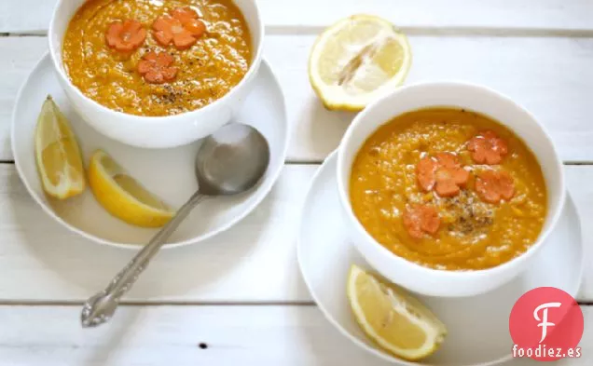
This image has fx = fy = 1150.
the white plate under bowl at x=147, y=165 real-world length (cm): 18
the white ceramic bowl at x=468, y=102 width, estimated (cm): 14
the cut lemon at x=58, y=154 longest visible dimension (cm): 7
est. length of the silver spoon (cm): 17
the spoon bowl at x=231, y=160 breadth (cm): 4
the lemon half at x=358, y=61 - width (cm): 6
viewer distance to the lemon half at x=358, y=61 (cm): 81
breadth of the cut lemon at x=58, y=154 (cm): 3
